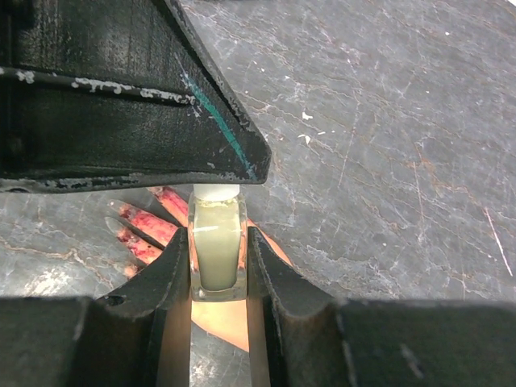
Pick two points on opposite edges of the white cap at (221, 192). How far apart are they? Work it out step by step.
Real span ≈ 1.6 cm
Endpoints: (193, 192), (239, 192)
Apparent span = 239 - 193 = 46 px
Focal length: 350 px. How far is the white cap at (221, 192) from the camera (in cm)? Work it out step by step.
Distance from the camera = focal length * real span / apparent span = 350 * 1.6 / 46 = 12.2 cm
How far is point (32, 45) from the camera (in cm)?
7.5
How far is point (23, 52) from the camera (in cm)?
7.4
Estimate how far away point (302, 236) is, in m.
0.31
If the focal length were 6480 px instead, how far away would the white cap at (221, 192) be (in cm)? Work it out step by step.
Distance from the camera = focal length * real span / apparent span = 6480 * 1.6 / 46 = 225.4 cm
